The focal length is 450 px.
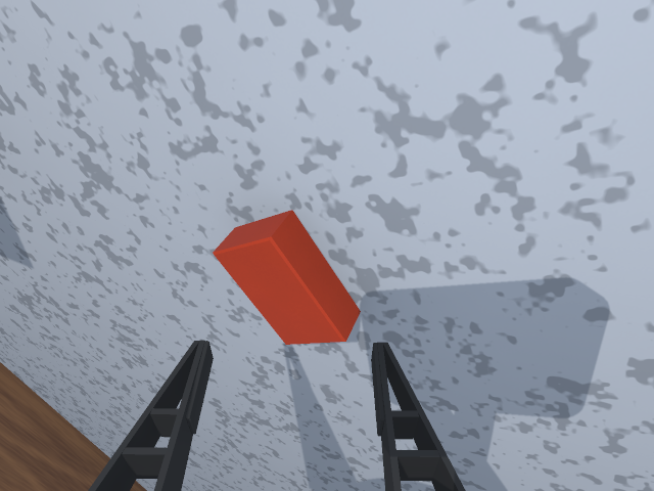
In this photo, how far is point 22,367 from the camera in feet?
1.592

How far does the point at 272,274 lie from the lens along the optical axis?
16.1cm

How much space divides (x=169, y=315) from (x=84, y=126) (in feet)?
0.385

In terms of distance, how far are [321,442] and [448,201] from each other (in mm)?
208

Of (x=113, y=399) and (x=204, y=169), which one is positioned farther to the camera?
(x=113, y=399)

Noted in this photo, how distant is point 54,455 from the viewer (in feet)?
1.877

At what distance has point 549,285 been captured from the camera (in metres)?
0.137

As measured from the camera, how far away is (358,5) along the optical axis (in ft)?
0.353

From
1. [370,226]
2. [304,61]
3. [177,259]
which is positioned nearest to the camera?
[304,61]

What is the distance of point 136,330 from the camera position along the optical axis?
291 mm

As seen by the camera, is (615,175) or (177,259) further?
(177,259)

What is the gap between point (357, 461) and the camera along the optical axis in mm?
280

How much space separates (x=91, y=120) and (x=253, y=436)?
245 mm

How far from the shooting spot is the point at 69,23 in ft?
0.486

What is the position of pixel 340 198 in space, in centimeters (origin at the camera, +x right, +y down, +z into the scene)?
(0.5, -1.5, 14.9)

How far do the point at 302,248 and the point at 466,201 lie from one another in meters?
0.060

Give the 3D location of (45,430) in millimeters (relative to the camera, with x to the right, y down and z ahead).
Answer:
(-355, 232, 565)
